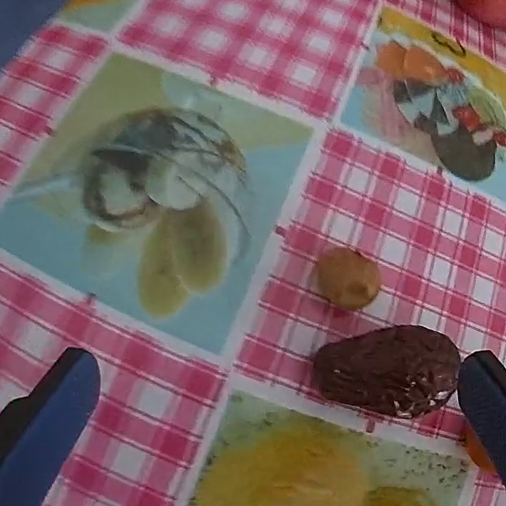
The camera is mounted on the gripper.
Q: With image rows numbered from the top starting at zero, is the row number of the dark avocado at 386,370 smaller than that of the small brown kiwi at 346,278?
A: no
Q: Going from the top of the image toward the bottom, which do you get to later: the dark avocado at 386,370 or the small brown kiwi at 346,278?
A: the dark avocado
